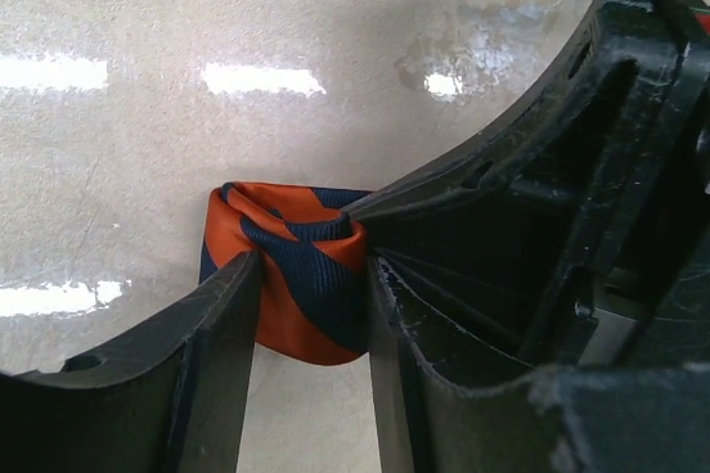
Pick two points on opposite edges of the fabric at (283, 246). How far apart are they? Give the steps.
Actual span ≈ 5.4 cm
Opposite edges: (283, 353), (284, 185)
Apparent span = √((284 − 283)² + (353 − 185)²) = 168 px
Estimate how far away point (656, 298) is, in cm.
9.4
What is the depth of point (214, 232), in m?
0.15
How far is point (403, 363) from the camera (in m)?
0.08
